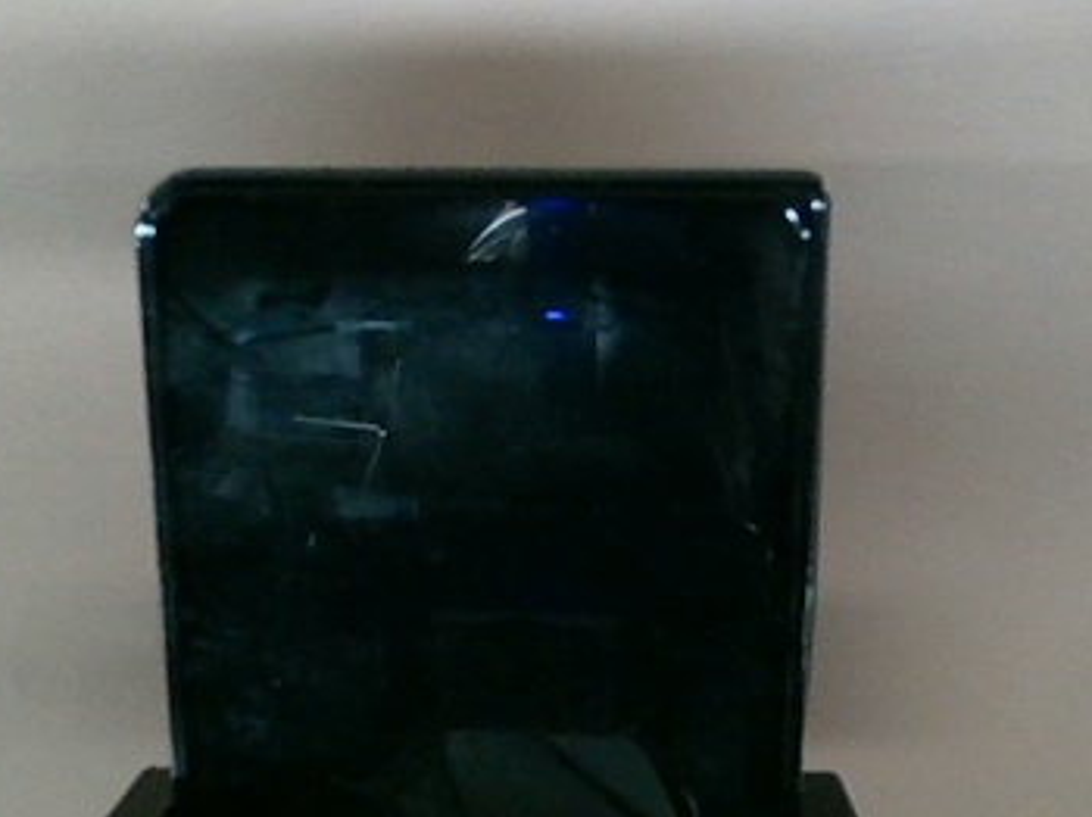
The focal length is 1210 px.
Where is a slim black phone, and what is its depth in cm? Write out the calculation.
Position in the image: (488, 422)
Endpoints: (166, 633), (806, 633)
Apparent size = 806 - 166 = 640 px
True size ≈ 6.8 cm
Distance from the camera = focal length · true size / apparent size = 1210 · 6.8 / 640 = 12.9 cm
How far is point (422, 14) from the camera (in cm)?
16.3
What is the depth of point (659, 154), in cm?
16.8
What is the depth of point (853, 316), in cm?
17.6
